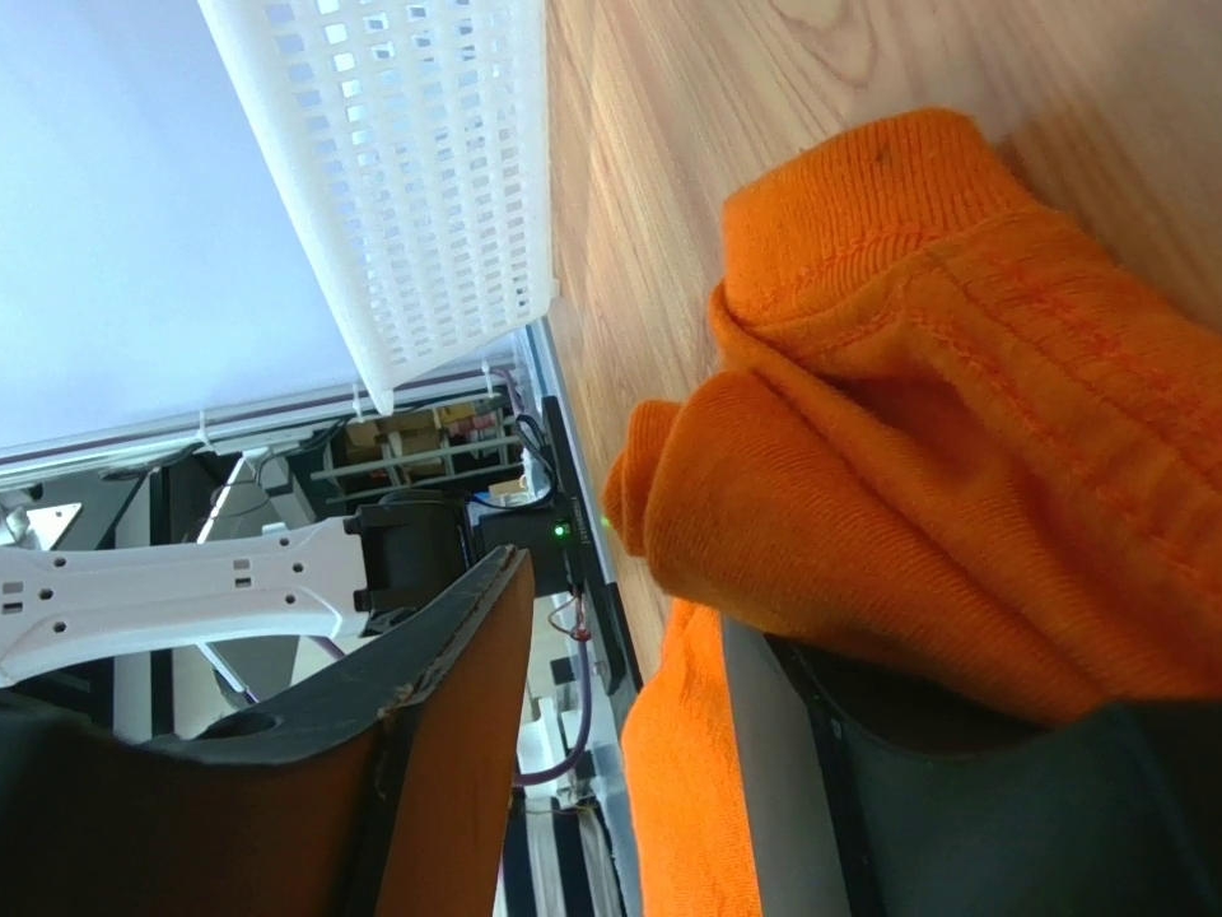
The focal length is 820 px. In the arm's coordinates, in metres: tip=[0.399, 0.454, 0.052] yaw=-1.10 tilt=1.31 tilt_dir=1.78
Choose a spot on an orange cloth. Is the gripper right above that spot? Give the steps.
Orange cloth: pixel (990, 485)
Where the gripper would land: (806, 514)
Error right in the picture ≈ 0.058 m
Error up in the picture ≈ 0.055 m
Picture right, in the arm's axes = (cos(yaw), sin(yaw)) = (cos(-1.10), sin(-1.10)) = (0.454, -0.891)
Picture up, in the arm's axes = (-sin(yaw), cos(yaw)) = (0.891, 0.454)
Move = error right · picture right + error up · picture up = 0.058 · (0.454, -0.891) + 0.055 · (0.891, 0.454) = (0.075, -0.027) m
Goal = tip + move = (0.399, 0.454) + (0.075, -0.027) = (0.474, 0.427) m
Distance to move = √(0.075² + (-0.027)²) = 0.080 m
Lined up (within 0.02 m)? 0.080 ≥ 0.02, so no
